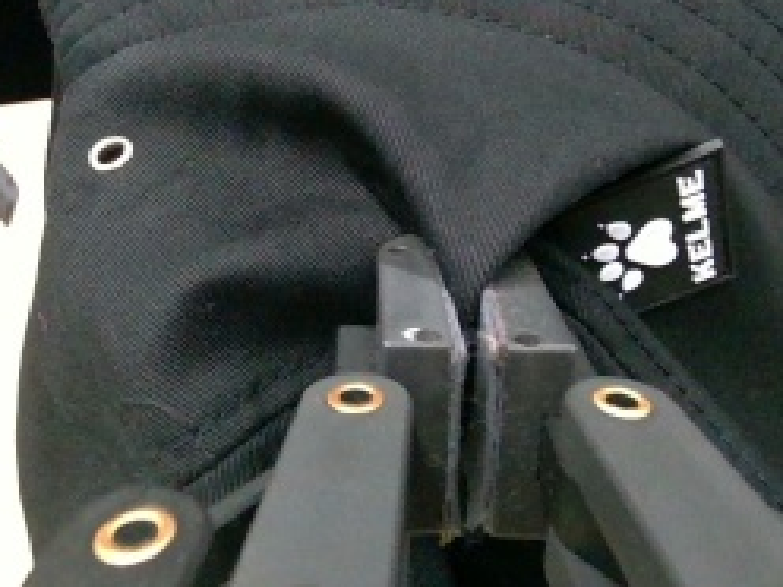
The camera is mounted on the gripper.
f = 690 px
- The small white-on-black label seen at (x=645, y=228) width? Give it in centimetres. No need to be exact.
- 2cm.
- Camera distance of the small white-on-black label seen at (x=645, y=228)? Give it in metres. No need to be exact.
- 0.10m.
